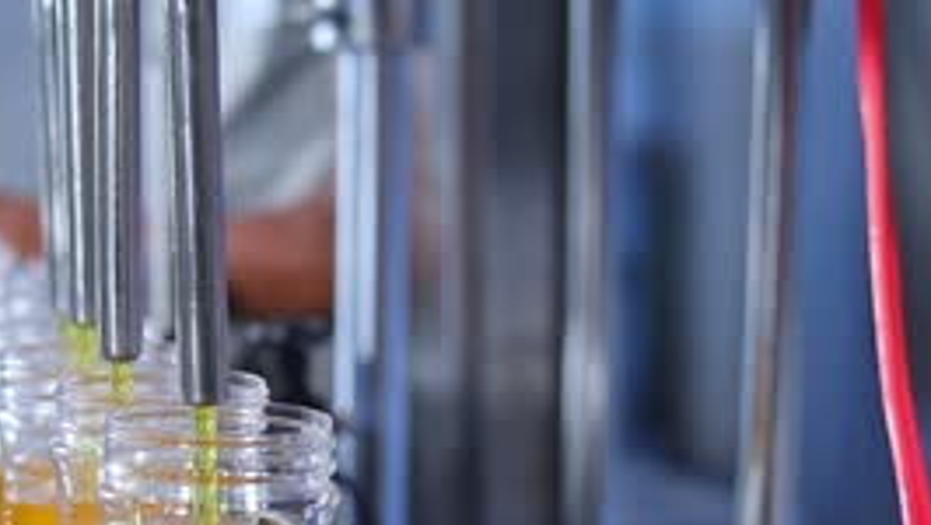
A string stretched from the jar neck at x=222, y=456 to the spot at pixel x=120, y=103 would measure 10.5 cm.
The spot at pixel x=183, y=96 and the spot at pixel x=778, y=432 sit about 52.2 cm from each other.
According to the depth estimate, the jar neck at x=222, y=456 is 95.6 cm from the camera.
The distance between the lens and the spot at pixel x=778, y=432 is 134.2 cm.
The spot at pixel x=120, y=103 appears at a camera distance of 95.9 cm.
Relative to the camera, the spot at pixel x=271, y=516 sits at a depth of 97.7 cm.
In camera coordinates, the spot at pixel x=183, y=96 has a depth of 87.3 cm.
